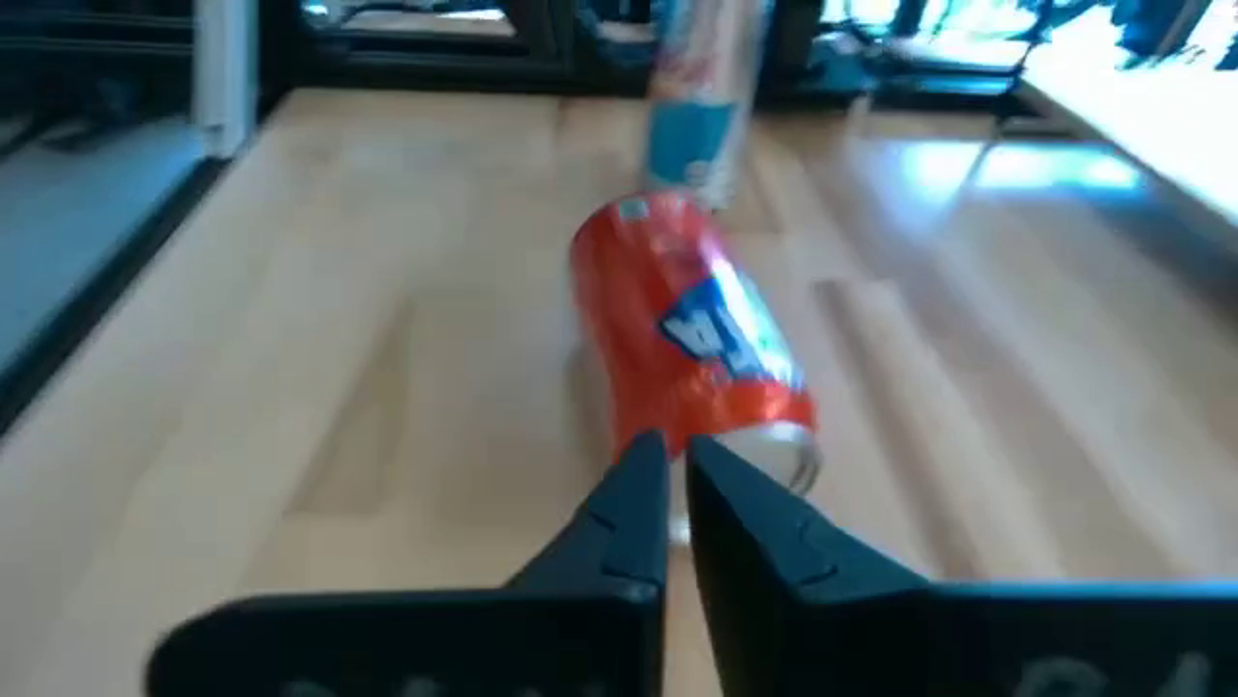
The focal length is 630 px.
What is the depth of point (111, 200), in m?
0.327
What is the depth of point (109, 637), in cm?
17.2
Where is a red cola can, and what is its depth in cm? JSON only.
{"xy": [699, 364], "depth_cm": 17.2}
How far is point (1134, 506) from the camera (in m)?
0.230
